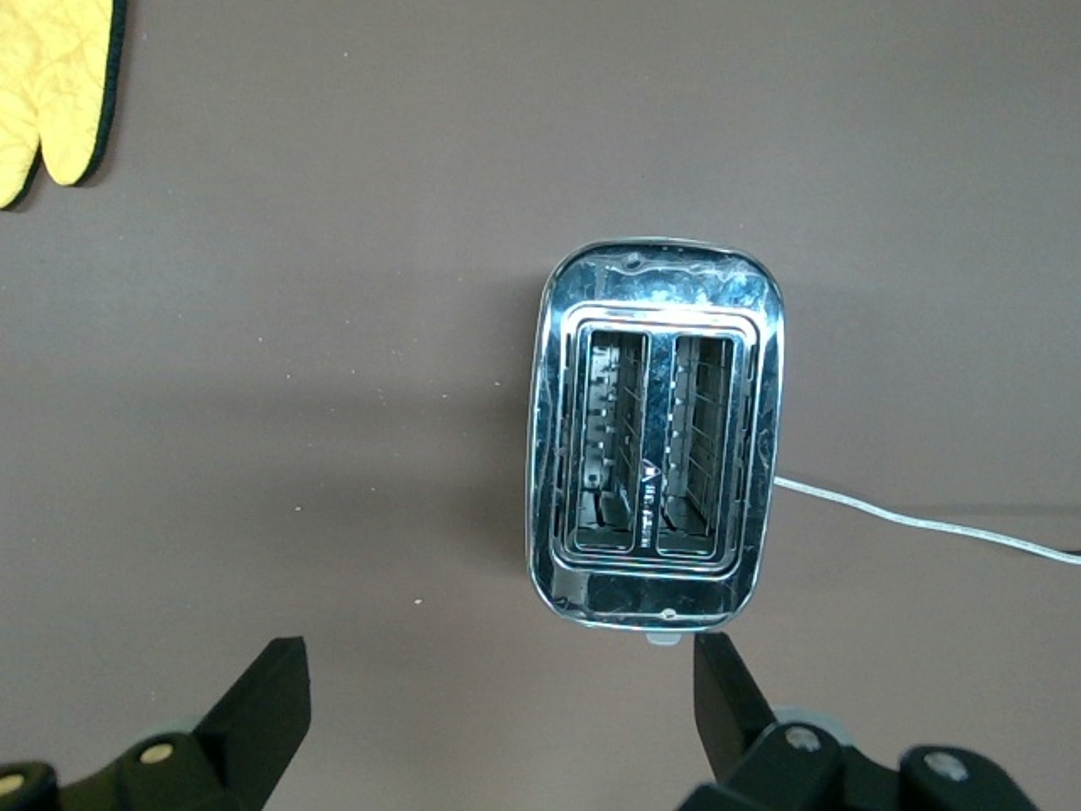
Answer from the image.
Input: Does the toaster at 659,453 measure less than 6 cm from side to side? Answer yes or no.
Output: No
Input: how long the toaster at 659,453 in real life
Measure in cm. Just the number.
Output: 24.8
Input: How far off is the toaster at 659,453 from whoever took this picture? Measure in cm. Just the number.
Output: 41.0
